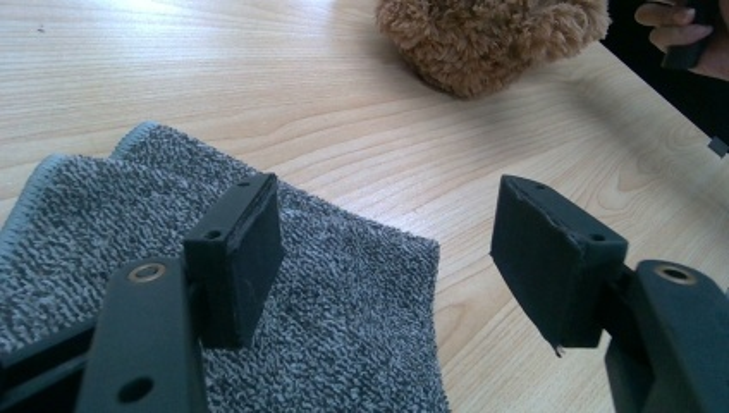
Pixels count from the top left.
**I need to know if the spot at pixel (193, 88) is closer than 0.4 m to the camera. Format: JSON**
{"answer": true}

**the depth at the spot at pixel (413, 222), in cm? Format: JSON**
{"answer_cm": 19.8}

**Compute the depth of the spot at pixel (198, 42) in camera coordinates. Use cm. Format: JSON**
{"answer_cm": 21.4}

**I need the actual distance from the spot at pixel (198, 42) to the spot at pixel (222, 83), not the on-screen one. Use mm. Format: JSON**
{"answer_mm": 35}

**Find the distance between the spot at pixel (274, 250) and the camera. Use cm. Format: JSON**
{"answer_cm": 10.1}

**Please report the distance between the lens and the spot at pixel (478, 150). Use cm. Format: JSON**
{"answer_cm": 25.9}

